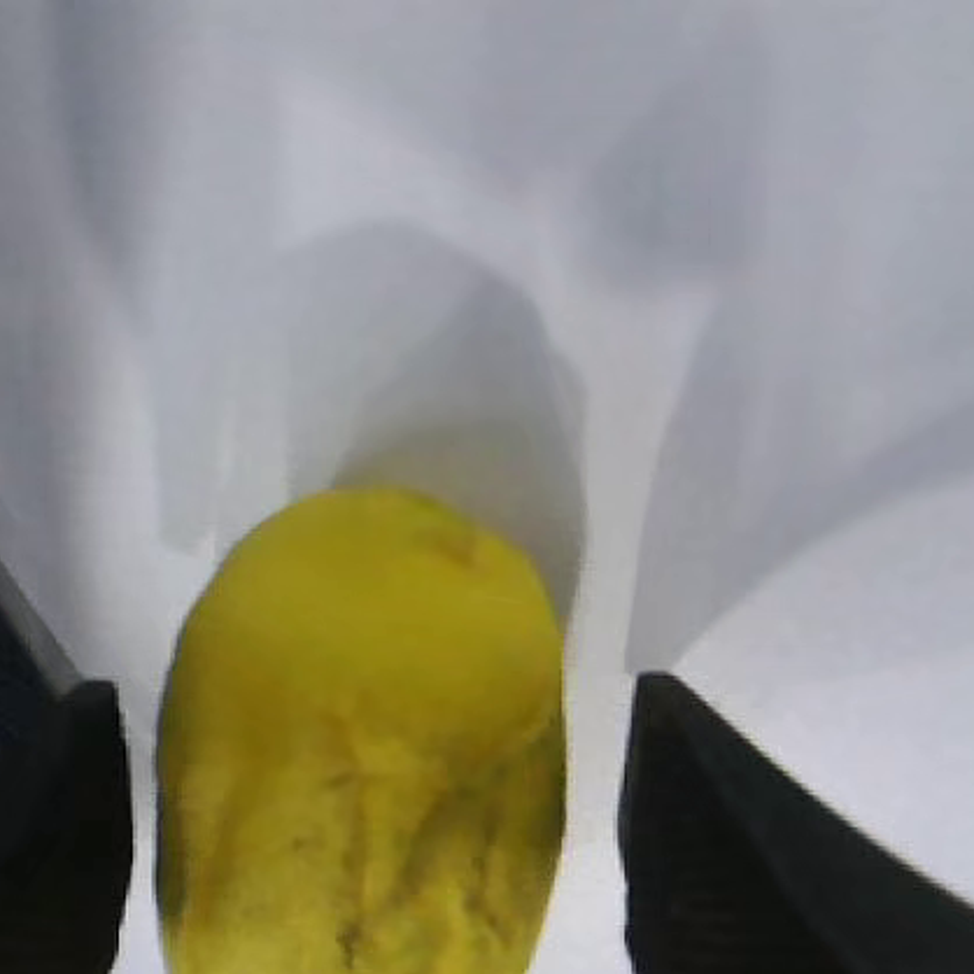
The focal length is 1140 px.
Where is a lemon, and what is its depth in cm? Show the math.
Position in the image: (360, 763)
Opposite edges: (163, 799), (563, 805)
Apparent size = sqrt((563 - 163)^2 + (805 - 799)^2) = 400 px
Actual size: about 3.9 cm
Depth = focal length * actual size / apparent size = 1140 * 3.9 / 400 = 11.1 cm
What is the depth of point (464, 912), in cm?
10.8
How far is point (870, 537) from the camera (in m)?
0.12
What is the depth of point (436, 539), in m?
0.11
